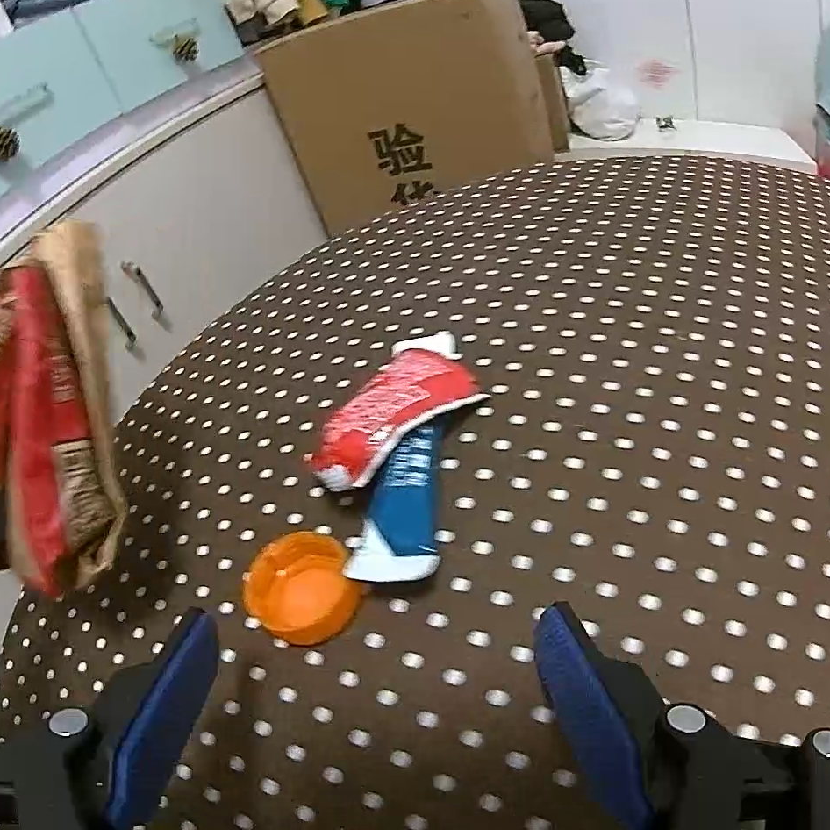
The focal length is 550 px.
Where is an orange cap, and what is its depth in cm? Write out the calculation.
Location: (302, 586)
Endpoints: (266, 630), (342, 546)
Span in the image = √((342 - 266)² + (630 - 546)²) = 113 px
True span ≈ 3.2 cm
Distance from the camera = focal length · true span / span in the image = 550 · 3.2 / 113 = 15.6 cm
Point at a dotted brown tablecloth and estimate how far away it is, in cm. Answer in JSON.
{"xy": [727, 547], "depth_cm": 12.2}
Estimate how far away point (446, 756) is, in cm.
11.3
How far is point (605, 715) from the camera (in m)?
0.075
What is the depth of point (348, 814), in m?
0.110
